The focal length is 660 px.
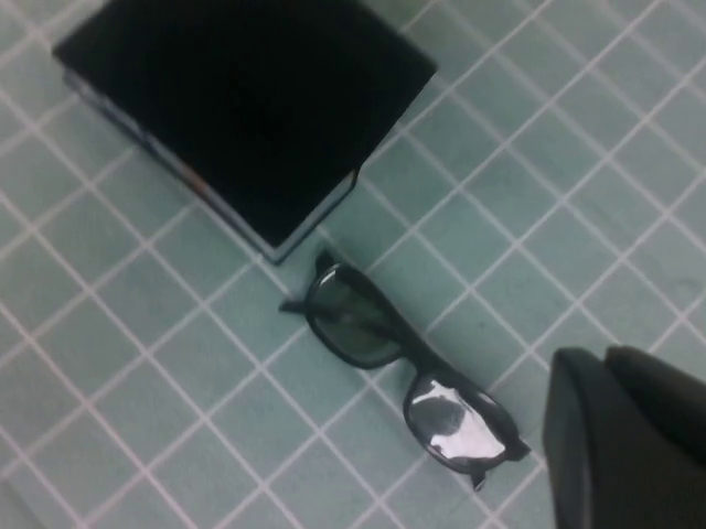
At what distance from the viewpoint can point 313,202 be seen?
1.145 feet

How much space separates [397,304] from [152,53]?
192 millimetres

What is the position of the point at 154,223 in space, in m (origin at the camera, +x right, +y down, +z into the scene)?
(-0.106, -0.028, 0.375)

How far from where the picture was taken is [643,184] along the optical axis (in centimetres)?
40.3

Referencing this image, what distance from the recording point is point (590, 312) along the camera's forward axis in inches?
15.04

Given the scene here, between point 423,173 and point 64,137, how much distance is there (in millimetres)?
208

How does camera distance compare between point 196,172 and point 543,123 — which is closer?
point 196,172

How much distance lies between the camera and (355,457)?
1.164 ft

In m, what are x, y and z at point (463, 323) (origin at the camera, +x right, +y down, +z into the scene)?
(0.068, 0.029, 0.375)

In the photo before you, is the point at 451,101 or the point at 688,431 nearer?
the point at 688,431

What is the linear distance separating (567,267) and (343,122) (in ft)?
0.510

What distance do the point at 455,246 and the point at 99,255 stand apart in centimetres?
20.0

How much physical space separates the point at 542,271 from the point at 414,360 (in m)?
0.094

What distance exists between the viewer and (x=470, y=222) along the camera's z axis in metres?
0.389

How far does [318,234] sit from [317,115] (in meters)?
0.068

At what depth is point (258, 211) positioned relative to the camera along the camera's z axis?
34.6 cm

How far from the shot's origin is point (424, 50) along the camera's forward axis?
0.413 m

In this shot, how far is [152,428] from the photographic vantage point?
0.351 meters

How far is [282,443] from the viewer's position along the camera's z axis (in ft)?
1.160

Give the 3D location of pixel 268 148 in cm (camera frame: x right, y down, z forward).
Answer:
(-4.0, -6.6, 35.5)

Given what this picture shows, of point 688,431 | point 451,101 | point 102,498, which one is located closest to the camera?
point 688,431

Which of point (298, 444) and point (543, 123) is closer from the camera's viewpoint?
point (298, 444)

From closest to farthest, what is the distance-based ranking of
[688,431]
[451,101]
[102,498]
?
[688,431] → [102,498] → [451,101]
